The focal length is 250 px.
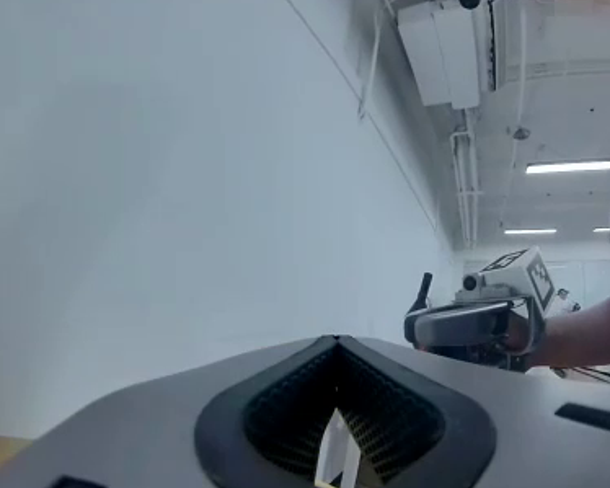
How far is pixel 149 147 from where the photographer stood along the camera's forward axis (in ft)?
1.452

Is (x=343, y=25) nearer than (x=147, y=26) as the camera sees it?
No

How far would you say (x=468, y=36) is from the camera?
3.548 ft

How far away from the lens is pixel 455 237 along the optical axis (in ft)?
16.324

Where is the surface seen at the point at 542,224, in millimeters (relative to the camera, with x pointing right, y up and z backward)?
(5094, 275, -3949)

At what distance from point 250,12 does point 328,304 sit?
108.3 cm

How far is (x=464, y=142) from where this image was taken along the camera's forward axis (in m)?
2.093

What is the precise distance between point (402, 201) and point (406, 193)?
0.177 m

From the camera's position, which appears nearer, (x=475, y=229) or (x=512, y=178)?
(x=512, y=178)

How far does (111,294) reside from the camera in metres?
0.406

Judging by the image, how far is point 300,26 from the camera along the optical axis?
772 millimetres

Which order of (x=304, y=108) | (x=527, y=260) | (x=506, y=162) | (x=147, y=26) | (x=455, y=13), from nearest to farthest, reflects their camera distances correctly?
(x=527, y=260) → (x=147, y=26) → (x=304, y=108) → (x=455, y=13) → (x=506, y=162)

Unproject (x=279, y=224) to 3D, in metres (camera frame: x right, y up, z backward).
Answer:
(-0.078, 0.059, -0.756)

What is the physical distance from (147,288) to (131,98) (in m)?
0.378

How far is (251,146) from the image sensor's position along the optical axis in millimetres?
657

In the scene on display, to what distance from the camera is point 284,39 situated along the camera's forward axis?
71.4cm

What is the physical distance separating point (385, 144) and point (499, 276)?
1.489 metres

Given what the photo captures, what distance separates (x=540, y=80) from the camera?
62.23 inches

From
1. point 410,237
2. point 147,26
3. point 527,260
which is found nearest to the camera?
point 527,260

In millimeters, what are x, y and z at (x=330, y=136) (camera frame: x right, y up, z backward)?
(101, 451, -965)

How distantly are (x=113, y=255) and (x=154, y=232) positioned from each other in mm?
92

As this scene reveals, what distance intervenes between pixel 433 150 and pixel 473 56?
189.2 cm

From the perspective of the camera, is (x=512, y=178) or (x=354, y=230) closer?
(x=354, y=230)
